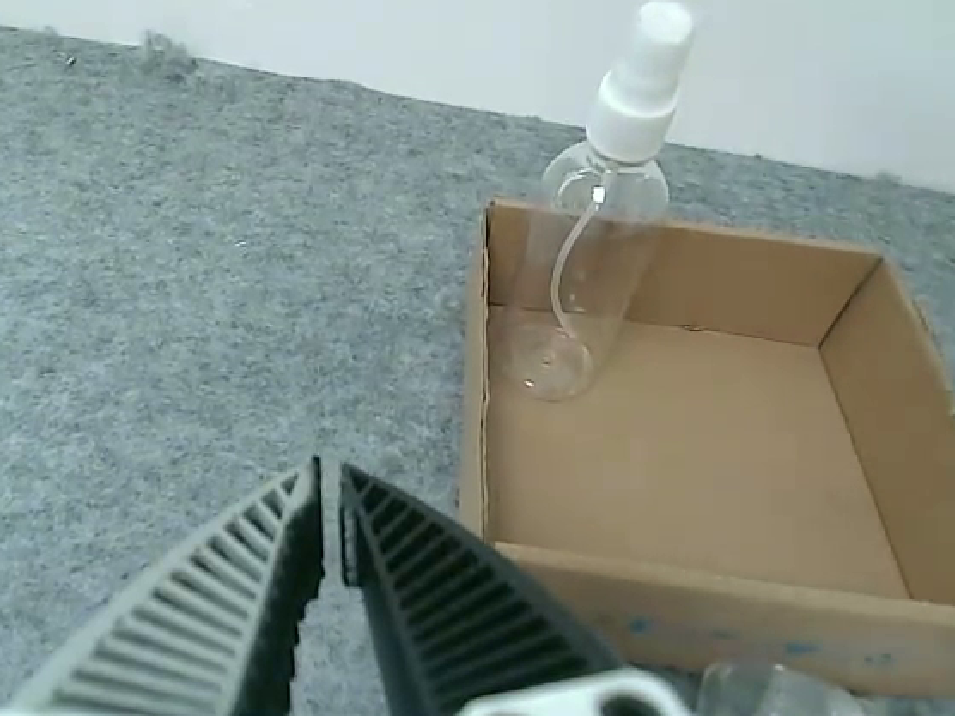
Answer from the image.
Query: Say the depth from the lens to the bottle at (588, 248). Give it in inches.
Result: Roughly 10.2 in from the viewpoint.
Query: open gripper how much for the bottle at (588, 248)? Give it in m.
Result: About 0.040 m.
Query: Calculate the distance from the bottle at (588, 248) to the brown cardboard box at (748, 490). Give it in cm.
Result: They're about 11.1 cm apart.
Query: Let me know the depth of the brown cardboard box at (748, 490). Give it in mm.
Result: The brown cardboard box at (748, 490) sits about 287 mm away.
